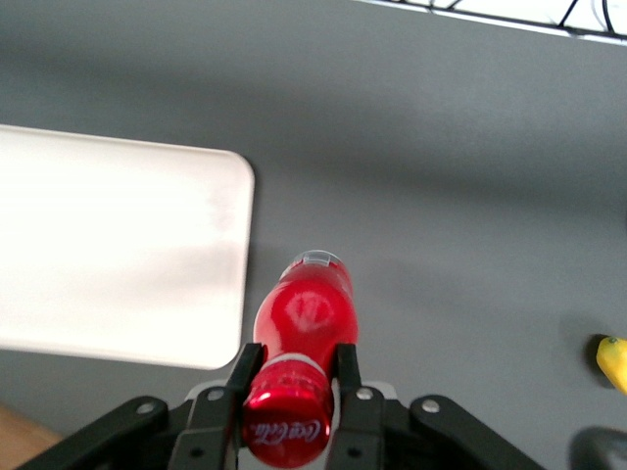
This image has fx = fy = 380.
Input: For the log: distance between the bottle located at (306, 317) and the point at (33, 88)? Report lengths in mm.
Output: approx. 476mm
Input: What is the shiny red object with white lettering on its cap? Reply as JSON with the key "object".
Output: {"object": "bottle"}
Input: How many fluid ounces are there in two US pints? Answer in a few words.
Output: 32 fluid ounces
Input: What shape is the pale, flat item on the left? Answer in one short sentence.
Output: It looks like a rectangle with rounded corners.
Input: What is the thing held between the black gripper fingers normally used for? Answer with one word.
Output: Drinking
